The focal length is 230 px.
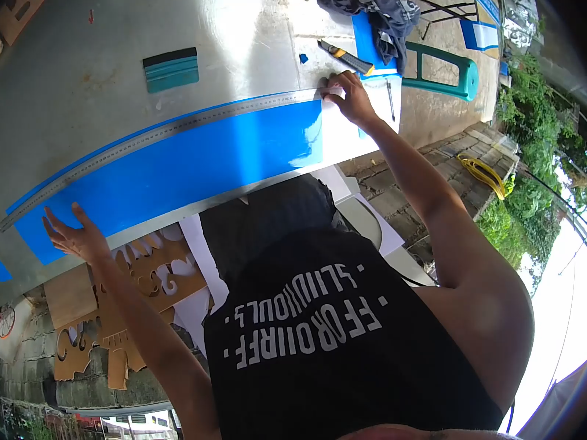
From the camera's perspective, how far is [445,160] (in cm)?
194.8

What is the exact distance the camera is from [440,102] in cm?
192.8

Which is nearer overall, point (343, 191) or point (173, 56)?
point (173, 56)

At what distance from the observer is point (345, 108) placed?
0.445m

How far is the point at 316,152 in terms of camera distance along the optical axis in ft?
1.876

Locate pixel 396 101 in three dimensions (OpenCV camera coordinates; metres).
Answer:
(0.336, -0.370, 0.588)

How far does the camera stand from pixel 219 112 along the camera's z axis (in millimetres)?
387

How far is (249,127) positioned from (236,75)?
0.119 metres

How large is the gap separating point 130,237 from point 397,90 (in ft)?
2.795

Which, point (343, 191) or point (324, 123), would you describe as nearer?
point (324, 123)

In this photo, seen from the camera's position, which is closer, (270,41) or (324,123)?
(270,41)

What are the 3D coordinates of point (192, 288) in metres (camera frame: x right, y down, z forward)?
(-0.506, 0.349, 1.021)

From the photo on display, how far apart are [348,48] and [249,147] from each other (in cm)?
34.9

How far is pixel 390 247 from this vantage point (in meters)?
1.165

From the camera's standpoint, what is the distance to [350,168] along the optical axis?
5.834 ft

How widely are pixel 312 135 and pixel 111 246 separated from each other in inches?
22.75

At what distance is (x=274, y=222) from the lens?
1.759 ft

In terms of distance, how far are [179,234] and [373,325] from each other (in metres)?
1.231

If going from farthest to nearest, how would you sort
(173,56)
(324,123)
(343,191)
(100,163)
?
(343,191)
(324,123)
(100,163)
(173,56)

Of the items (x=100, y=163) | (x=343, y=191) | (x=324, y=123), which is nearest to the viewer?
(x=100, y=163)

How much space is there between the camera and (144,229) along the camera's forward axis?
0.441 metres

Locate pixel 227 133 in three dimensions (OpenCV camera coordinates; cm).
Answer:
(-13.3, -17.8, 42.2)

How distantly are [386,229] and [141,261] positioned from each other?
1439 millimetres
